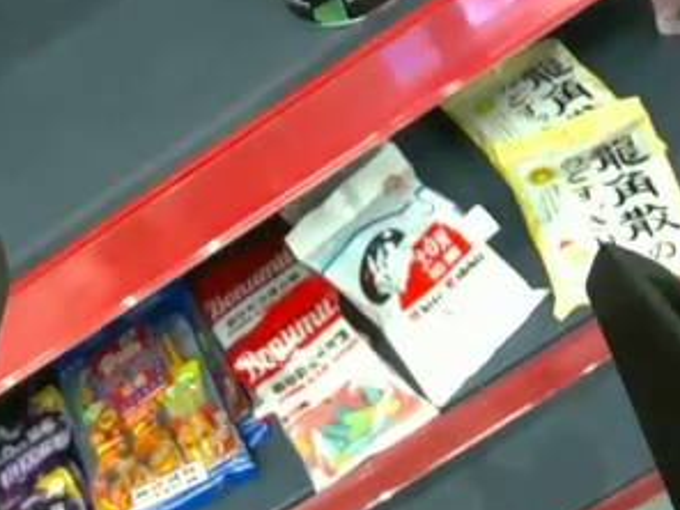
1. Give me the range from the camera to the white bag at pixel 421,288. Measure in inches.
It's about 27.3 in away.
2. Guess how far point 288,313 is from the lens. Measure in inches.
Estimated at 28.1 in.
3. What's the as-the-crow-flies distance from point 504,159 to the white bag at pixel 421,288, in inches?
It comes to 6.3 in.
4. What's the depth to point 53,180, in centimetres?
About 34.3 cm.
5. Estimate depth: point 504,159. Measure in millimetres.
It's roughly 759 mm from the lens.
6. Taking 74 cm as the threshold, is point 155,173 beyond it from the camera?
no
